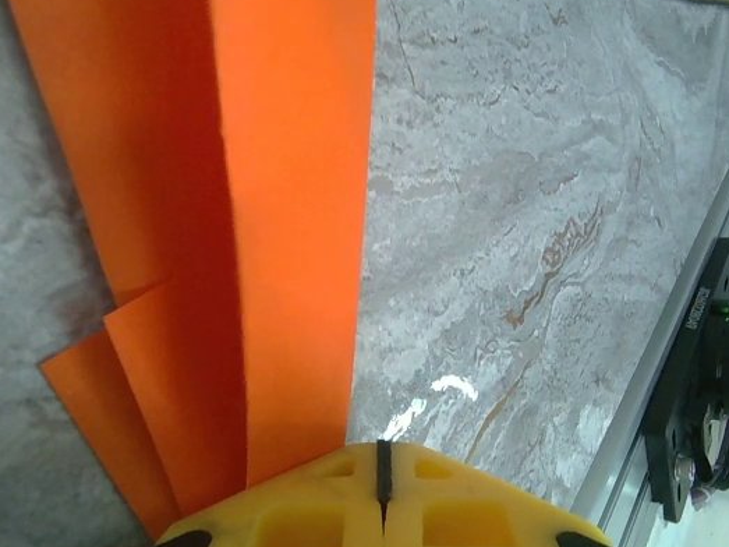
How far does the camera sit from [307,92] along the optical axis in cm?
6.7

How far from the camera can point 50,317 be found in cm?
6.1

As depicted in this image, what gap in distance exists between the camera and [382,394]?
10.5 cm

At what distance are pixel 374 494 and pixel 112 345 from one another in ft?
0.123

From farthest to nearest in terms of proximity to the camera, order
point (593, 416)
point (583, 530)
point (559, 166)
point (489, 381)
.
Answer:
point (593, 416) → point (559, 166) → point (489, 381) → point (583, 530)

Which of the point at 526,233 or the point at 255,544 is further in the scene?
the point at 526,233

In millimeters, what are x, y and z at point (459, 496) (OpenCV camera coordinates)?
(12, 29, 71)

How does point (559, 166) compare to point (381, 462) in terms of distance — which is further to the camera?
point (559, 166)

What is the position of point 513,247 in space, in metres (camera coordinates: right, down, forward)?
(0.039, -0.007, 0.143)

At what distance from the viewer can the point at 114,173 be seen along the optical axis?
6.1cm

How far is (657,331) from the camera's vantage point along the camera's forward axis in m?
0.258

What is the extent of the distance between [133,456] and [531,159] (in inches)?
4.85

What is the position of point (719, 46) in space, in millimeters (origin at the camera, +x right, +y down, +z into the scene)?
(231, -147, 347)

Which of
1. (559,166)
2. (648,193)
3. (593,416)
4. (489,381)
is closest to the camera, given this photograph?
(489,381)

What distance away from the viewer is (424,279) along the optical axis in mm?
114

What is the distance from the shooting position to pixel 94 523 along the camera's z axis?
0.066 metres

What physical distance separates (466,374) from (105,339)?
0.279 feet

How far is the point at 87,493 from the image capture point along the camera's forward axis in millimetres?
65

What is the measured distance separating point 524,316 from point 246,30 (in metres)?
0.113

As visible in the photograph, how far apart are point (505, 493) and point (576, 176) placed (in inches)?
5.06

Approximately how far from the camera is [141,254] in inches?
2.51

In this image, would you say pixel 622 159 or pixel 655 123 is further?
pixel 655 123

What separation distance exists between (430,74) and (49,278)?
0.082 meters
